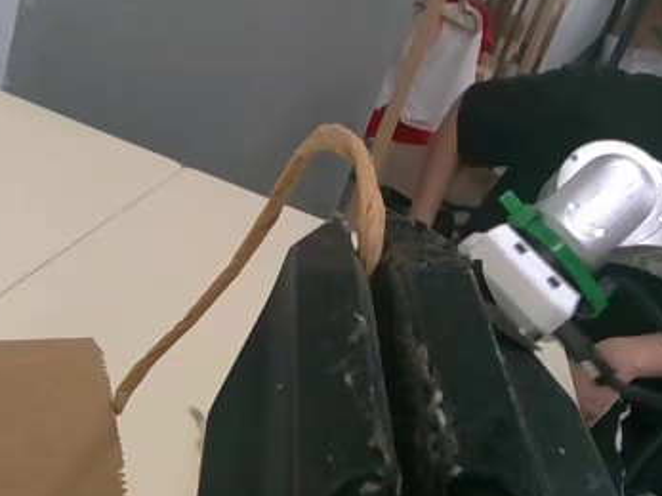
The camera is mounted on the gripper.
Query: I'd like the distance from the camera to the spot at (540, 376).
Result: I'd say 7.2 cm.
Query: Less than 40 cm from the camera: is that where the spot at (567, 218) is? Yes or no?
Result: Yes.
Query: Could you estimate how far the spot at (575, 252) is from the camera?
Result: Roughly 32.1 cm.
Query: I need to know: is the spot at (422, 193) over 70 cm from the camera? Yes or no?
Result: Yes.
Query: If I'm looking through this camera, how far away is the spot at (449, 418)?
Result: Maybe 6.1 cm.
